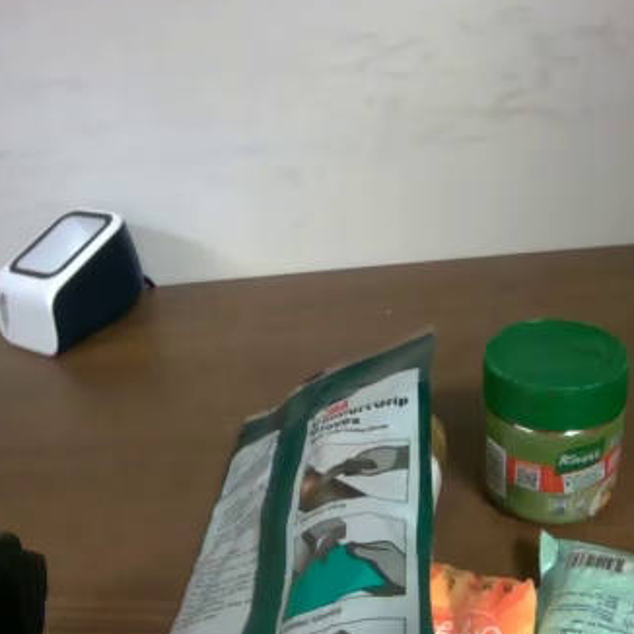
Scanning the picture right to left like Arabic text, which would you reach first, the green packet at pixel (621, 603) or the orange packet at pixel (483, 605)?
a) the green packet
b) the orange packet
a)

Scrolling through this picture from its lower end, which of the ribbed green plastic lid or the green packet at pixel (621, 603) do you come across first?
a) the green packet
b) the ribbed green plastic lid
a)

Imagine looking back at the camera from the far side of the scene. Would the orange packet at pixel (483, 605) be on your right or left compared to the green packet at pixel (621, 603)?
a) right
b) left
a)

